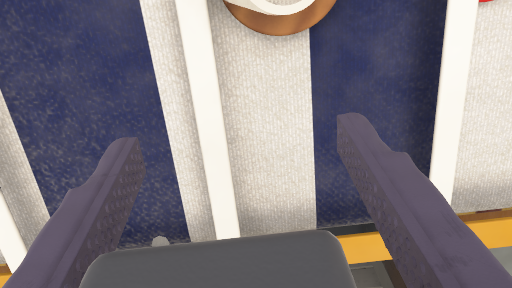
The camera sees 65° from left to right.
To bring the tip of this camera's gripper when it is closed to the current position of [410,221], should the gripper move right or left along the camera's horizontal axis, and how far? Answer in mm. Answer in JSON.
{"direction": "right", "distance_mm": 45}

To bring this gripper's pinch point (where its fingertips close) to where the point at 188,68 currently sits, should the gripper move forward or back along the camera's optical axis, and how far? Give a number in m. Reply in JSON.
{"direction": "forward", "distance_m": 0.157}

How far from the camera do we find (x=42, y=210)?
43.2cm

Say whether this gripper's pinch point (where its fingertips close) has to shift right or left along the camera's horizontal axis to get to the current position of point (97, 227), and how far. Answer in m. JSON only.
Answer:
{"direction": "left", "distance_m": 0.038}

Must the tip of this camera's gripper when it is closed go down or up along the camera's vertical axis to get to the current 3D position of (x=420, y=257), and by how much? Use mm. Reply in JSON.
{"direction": "down", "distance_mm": 26}

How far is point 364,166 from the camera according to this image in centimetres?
13.0

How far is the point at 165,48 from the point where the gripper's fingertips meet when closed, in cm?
22.7

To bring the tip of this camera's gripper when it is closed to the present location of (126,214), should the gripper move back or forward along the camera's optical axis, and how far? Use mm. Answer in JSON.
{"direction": "back", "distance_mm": 29}

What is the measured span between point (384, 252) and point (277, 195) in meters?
0.124

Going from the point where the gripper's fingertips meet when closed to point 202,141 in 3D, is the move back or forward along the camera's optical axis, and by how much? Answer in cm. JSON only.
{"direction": "forward", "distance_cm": 18.5}

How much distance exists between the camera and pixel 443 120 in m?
0.357

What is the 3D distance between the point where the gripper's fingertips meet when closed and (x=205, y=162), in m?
0.199

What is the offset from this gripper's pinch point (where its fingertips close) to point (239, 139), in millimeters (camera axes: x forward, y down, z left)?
(239, -4, 10)

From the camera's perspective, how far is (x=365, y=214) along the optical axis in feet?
1.497

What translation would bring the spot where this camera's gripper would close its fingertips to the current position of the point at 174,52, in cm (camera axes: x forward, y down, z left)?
(19.8, -8.3, 6.7)

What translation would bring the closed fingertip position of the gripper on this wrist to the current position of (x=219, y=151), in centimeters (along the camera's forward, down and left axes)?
(19.1, 0.7, 2.6)

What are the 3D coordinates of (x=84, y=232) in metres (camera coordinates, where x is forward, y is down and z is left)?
(0.109, 0.024, 0.046)

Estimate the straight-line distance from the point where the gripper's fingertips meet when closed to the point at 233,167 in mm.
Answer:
255

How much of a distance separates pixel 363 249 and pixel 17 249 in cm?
34.3

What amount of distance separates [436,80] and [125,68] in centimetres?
29.5
